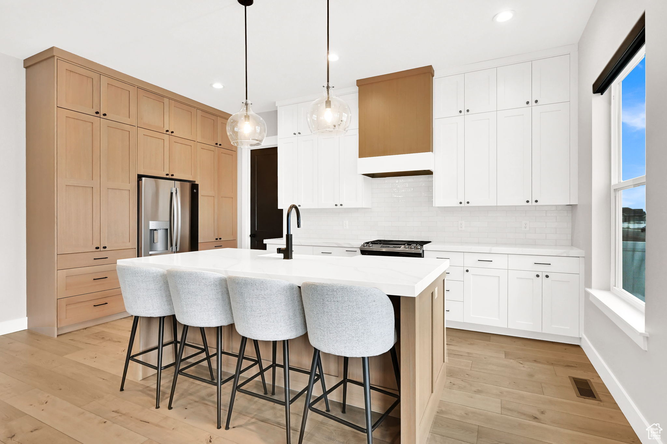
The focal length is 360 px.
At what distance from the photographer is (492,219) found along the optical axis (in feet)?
12.9

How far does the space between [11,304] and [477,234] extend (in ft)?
16.1

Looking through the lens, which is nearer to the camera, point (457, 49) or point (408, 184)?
point (457, 49)

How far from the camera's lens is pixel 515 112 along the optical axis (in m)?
3.57

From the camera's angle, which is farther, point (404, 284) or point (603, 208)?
point (603, 208)

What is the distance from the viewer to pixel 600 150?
2.79 metres

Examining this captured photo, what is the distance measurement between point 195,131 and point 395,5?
3.28m

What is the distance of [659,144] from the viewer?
65.8 inches

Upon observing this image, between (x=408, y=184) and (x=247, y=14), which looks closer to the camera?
(x=247, y=14)

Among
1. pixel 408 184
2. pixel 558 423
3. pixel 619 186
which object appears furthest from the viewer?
pixel 408 184

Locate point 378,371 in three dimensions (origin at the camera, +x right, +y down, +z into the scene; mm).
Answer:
(257, 852, 2047)

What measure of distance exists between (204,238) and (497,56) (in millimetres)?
4173

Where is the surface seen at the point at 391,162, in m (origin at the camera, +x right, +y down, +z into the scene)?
(0.64, -0.66, 3.98)

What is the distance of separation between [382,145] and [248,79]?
5.57 feet

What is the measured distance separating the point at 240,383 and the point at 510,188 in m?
3.05

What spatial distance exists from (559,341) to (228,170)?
467cm

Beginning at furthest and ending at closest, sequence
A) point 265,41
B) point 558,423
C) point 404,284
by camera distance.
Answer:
point 265,41 > point 558,423 > point 404,284

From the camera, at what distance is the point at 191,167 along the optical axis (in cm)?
487

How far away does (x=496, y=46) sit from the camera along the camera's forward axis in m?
3.36

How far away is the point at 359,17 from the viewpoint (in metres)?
2.88

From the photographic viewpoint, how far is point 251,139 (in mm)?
2703

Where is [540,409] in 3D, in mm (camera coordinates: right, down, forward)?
(1251, 1134, 2180)

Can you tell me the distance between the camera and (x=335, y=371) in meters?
2.19
